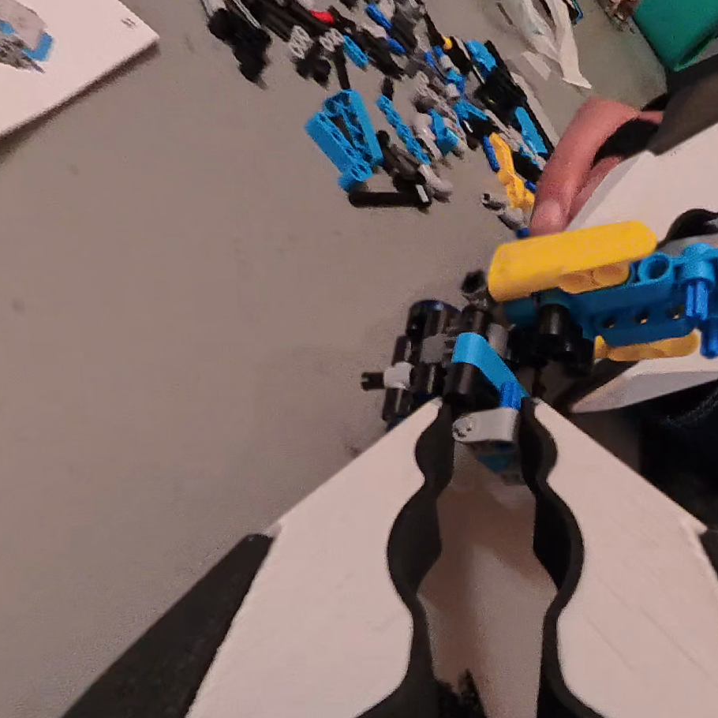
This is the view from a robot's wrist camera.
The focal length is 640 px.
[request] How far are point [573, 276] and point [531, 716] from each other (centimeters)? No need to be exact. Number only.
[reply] 15
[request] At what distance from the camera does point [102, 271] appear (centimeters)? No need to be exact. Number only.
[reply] 19
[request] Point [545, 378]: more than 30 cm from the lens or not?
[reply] no
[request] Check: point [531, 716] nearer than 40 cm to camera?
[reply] yes
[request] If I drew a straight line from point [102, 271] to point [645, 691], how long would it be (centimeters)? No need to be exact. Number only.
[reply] 17
